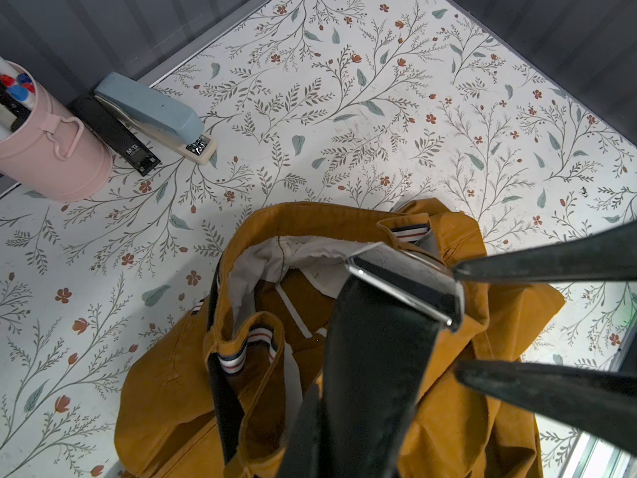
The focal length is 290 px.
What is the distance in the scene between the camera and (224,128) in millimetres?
423

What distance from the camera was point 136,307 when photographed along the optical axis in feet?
1.17

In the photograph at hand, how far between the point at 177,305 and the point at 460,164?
42.4 centimetres

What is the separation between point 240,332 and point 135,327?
0.20 m

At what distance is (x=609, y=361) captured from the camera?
361 millimetres

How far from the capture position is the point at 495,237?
39.7cm

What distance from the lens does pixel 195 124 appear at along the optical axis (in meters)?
0.36

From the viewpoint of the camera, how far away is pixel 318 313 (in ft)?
1.16

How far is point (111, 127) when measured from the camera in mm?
370

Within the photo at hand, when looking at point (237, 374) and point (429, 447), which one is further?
point (429, 447)

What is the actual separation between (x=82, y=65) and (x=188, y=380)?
0.38 metres

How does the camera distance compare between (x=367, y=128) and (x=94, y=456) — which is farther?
(x=367, y=128)

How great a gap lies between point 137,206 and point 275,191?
174 millimetres

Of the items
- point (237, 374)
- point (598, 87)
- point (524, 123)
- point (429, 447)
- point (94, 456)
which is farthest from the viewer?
point (598, 87)

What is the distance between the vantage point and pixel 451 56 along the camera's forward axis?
0.47m

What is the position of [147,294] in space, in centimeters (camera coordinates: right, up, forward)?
(-20.0, -6.1, 36.2)

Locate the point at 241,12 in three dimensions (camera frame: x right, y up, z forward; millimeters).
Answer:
(-123, 342, 478)

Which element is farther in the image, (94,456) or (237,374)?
(94,456)

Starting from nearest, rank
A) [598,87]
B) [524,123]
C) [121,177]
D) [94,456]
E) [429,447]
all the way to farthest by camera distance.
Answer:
1. [429,447]
2. [94,456]
3. [121,177]
4. [524,123]
5. [598,87]

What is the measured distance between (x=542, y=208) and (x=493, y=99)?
0.18 meters

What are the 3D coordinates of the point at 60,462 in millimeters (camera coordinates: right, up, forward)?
(-260, -212, 318)

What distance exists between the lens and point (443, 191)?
41.2cm

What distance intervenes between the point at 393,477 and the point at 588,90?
2.310 feet
